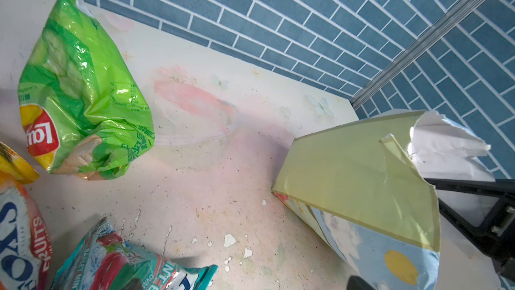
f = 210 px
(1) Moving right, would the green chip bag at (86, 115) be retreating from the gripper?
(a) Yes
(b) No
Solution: b
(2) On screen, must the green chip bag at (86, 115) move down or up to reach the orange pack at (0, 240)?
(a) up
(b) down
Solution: b
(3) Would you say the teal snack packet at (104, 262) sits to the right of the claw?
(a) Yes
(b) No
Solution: b
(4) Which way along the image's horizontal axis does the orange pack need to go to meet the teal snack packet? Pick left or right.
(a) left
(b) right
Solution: b
